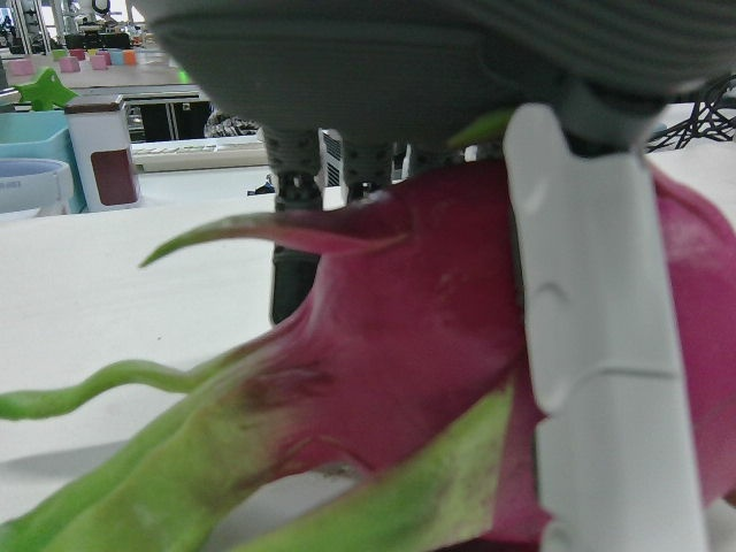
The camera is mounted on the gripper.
1. Check whether pixel [449, 43] lies at a greater depth than the fruit at pixel [401, 381]. (yes/no)
no
2. Guess how far pixel [533, 68] is from the lens.
About 0.075 m.
3. Looking at this photo, what's the depth of pixel [614, 160]?
Around 0.071 m.
4. how far away is pixel [490, 38] from the camera in this shot
I'd estimate 0.073 m.
5. Pixel [421, 60] — depth?
Its depth is about 0.077 m.
